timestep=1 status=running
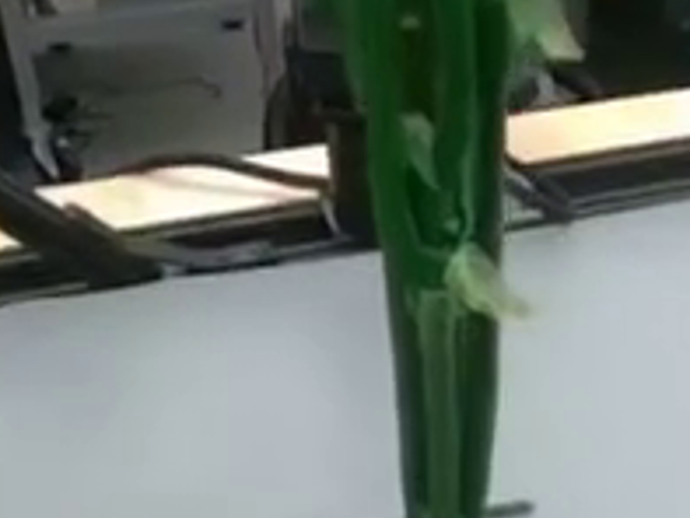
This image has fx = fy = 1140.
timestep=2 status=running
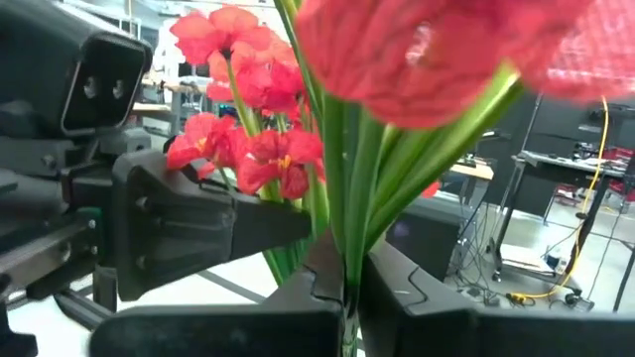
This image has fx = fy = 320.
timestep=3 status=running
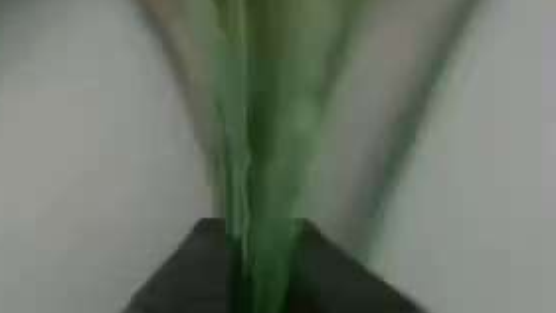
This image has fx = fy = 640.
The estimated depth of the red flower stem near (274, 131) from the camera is 10 cm.
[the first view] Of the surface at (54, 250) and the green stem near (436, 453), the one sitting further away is the surface at (54, 250).
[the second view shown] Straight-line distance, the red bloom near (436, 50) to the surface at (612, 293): 356 cm.
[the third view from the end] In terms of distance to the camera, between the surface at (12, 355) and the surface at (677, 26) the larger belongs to the surface at (677, 26).
